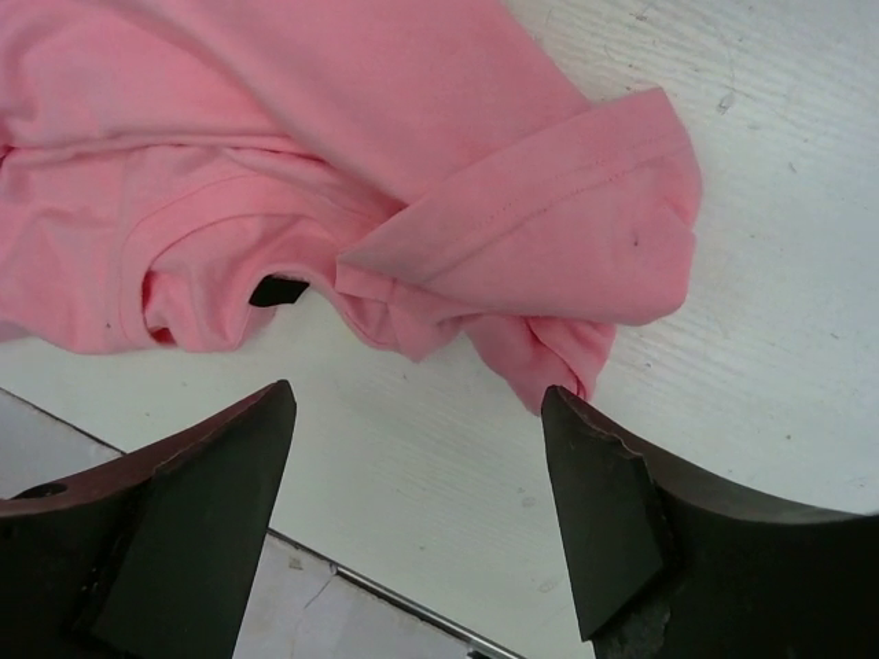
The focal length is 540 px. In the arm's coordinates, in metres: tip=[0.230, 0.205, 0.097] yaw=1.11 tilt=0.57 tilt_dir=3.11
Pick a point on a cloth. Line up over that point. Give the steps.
Cloth: at (392, 154)
Where the gripper would land: (458, 335)
Error right in the image ≈ -0.022 m
Error up in the image ≈ 0.062 m
Image right, in the arm's axes = (cos(yaw), sin(yaw)) = (cos(1.11), sin(1.11)) = (0.445, 0.896)
Image up, in the arm's axes = (-sin(yaw), cos(yaw)) = (-0.896, 0.445)
Move = error right × image right + error up × image up = -0.022 × (0.445, 0.896) + 0.062 × (-0.896, 0.445) = (-0.065, 0.008) m
Goal = tip + move = (0.230, 0.205) + (-0.065, 0.008) = (0.165, 0.213) m
Distance to move = √((-0.065)² + 0.008²) = 0.065 m
Lined up to begin with (within 0.02 m)? 0.065 ≥ 0.02, so no
